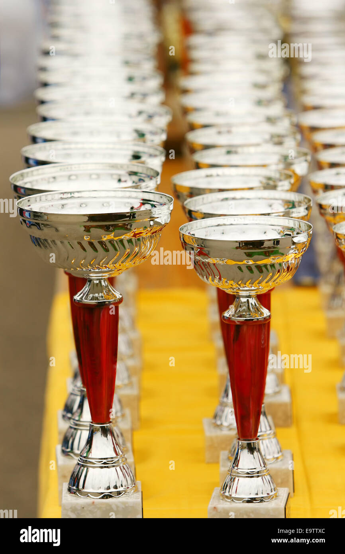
Prompt: In the actual world, the red trophy stem at x=246, y=364 is how far from the silver trophy at x=95, y=260?
Response: 17 cm

Prompt: distance from the fluted trophy foot at x=102, y=467 to the trophy pedestal at x=102, y=506?
Response: 4 cm

Prompt: How far off is the spot at pixel x=288, y=317 from the spot at pixel x=76, y=397?
Response: 58 cm

Prompt: How far from the camera would you say the fluted trophy foot at x=102, y=467 is?
Response: 137 cm

Prompt: Which is closer to where the photo was taken from, the red trophy stem at x=246, y=364 or the spot at pixel x=76, y=397?
Response: the red trophy stem at x=246, y=364

Prompt: The silver trophy at x=95, y=260 is how far from the camera?
Response: 130 cm

